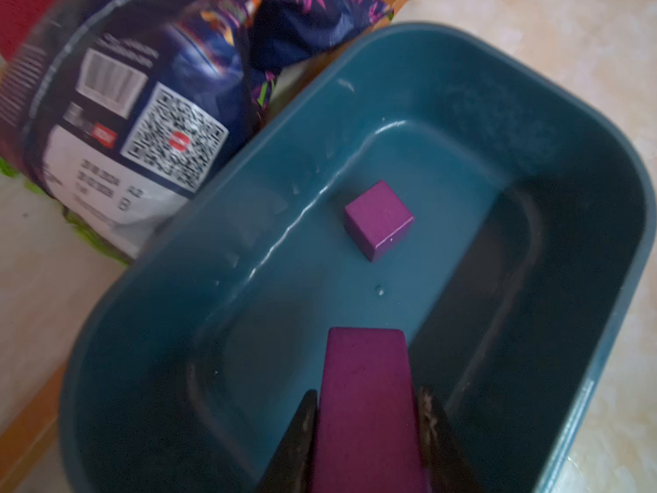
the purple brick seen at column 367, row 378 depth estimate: 9 cm
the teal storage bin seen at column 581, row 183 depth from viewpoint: 14 cm
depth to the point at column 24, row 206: 21 cm
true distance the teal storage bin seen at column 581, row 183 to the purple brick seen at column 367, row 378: 15 cm
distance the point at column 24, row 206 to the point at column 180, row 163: 15 cm
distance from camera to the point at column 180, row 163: 13 cm
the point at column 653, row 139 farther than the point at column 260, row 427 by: 3 cm
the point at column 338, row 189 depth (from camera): 19 cm
